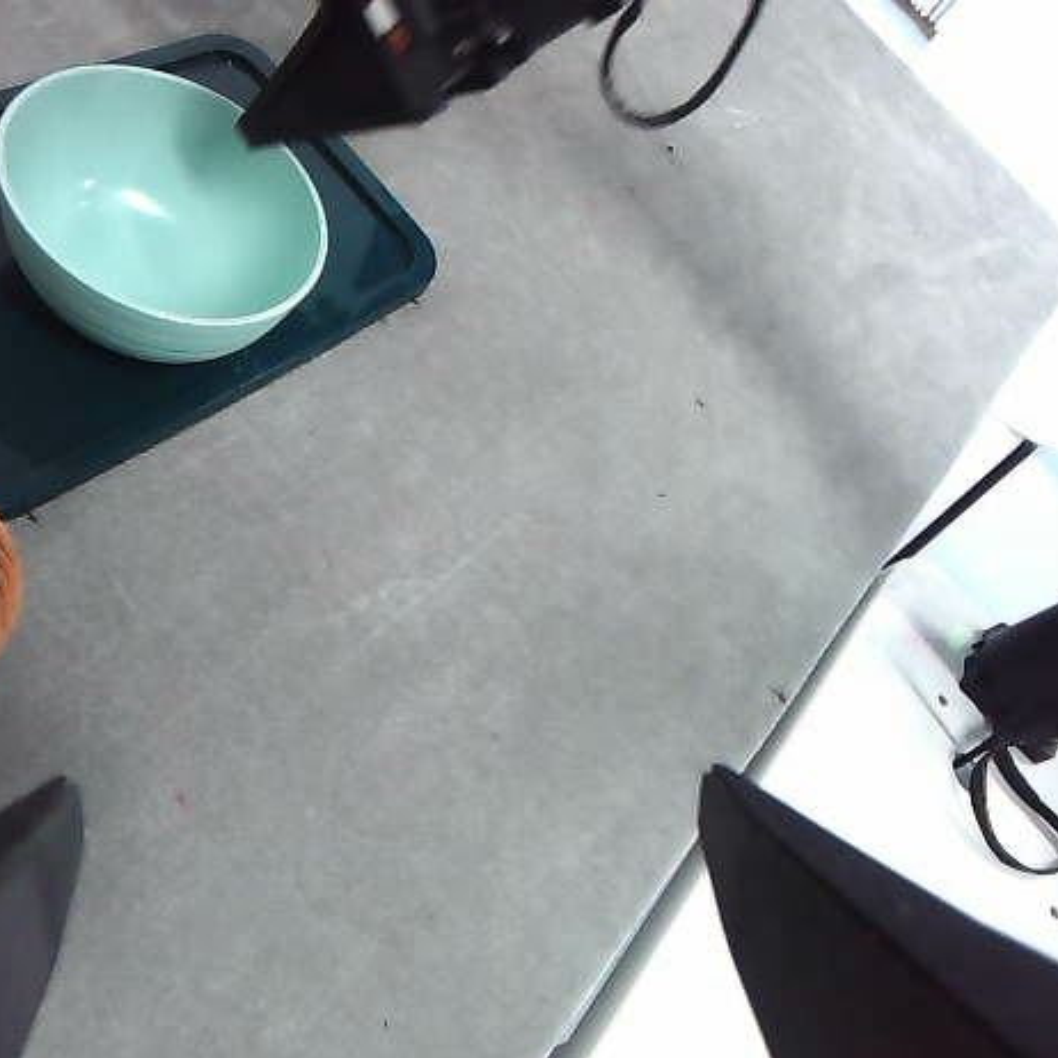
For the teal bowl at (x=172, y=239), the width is 124 millimeters.
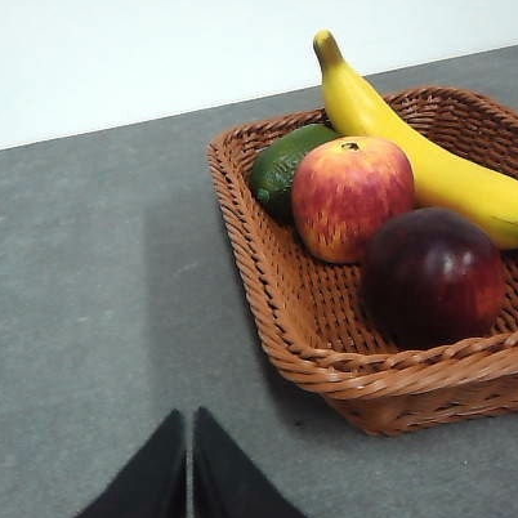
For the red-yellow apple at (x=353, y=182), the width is 66 millimeters.
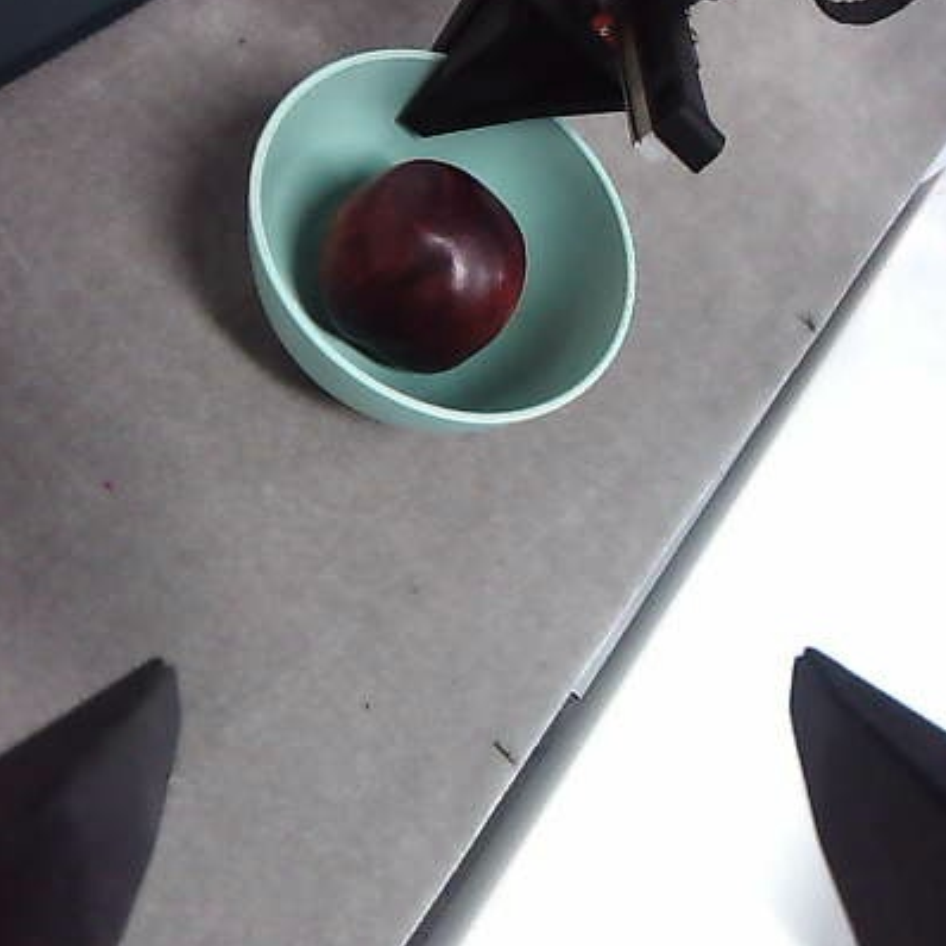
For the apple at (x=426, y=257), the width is 60 millimeters.
